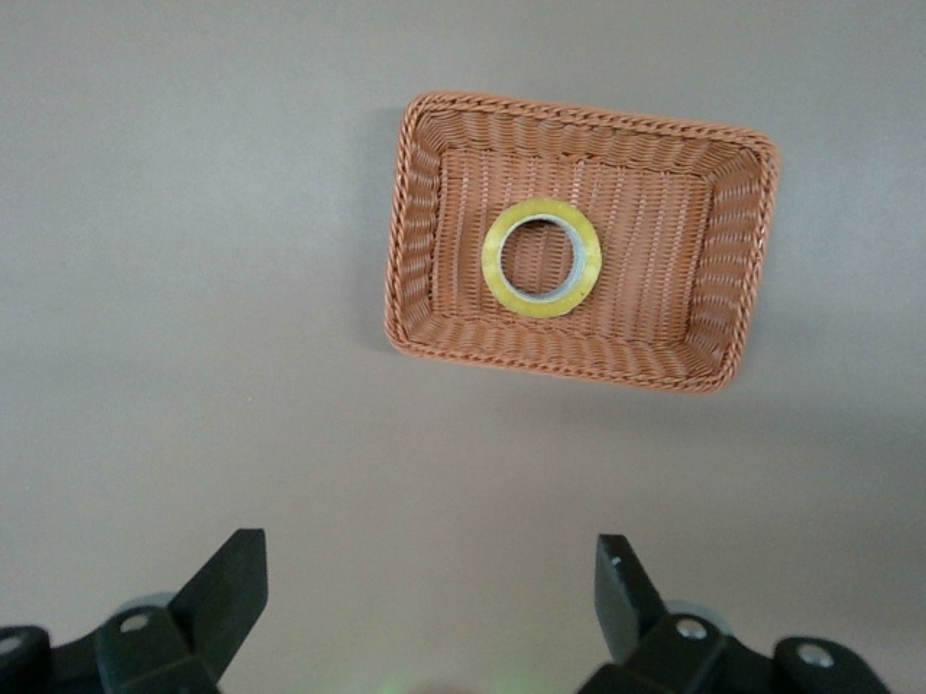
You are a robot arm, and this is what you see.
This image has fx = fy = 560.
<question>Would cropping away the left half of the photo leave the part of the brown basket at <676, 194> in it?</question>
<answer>yes</answer>
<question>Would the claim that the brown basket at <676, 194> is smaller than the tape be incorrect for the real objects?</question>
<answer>yes</answer>
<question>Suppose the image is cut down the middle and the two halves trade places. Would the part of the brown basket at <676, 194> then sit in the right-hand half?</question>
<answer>no</answer>
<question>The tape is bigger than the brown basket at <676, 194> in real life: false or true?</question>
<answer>false</answer>
